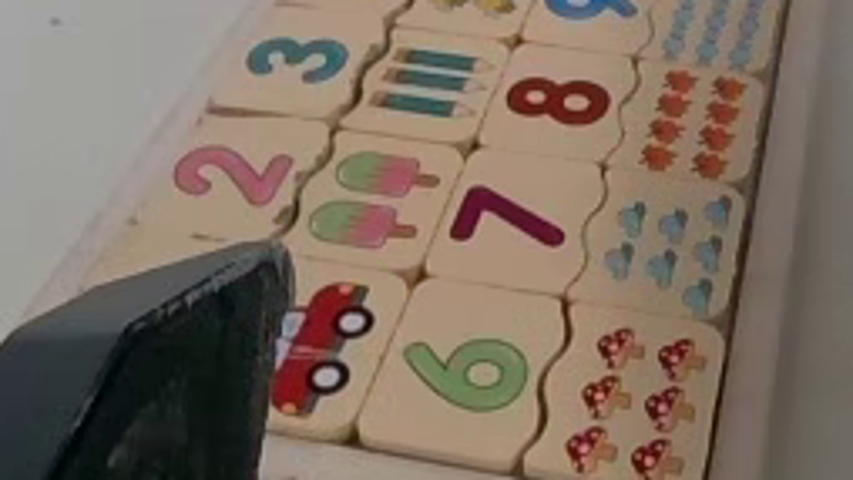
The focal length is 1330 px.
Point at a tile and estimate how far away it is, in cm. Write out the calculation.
Pixel: (458, 397)
Endpoints: (387, 360), (536, 387)
Apparent size = sqrt((536 - 387)^2 + (387 - 360)^2) = 151 px
True size ≈ 2.5 cm
Distance from the camera = focal length * true size / apparent size = 1330 * 2.5 / 151 = 22.0 cm
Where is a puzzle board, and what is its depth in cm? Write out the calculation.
Pixel: (508, 119)
Endpoints: (149, 155), (791, 241)
Apparent size = sqrt((791 - 149)^2 + (241 - 155)^2) = 648 px
True size ≈ 12.6 cm
Distance from the camera = focal length * true size / apparent size = 1330 * 12.6 / 648 = 25.9 cm
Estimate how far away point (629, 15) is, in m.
0.299
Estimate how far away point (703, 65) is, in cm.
28.6
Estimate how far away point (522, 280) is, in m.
0.236
